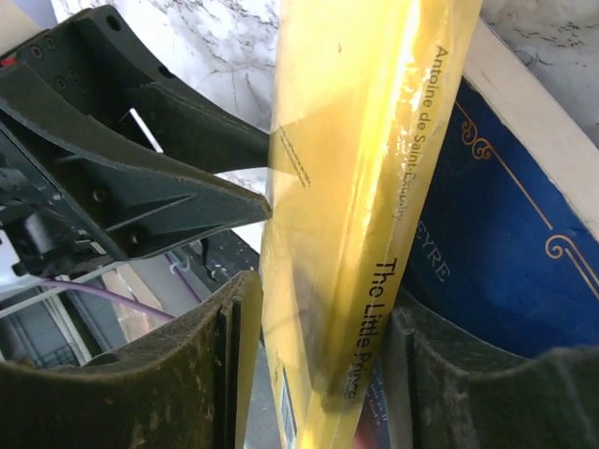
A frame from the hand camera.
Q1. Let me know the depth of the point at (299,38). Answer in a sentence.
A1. It's roughly 15.1 cm from the lens.

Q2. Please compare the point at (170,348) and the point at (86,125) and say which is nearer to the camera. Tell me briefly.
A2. Going with the point at (170,348).

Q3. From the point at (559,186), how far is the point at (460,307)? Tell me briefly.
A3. About 4.7 cm, straight-line.

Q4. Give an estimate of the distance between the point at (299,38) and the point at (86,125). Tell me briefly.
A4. Approximately 9.8 cm.

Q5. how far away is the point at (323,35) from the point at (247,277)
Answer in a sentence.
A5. My estimate is 7.9 cm.

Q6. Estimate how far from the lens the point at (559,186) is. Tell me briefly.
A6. Looks like 8.6 cm.

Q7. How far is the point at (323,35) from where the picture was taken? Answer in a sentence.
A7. The depth is 12.2 cm.

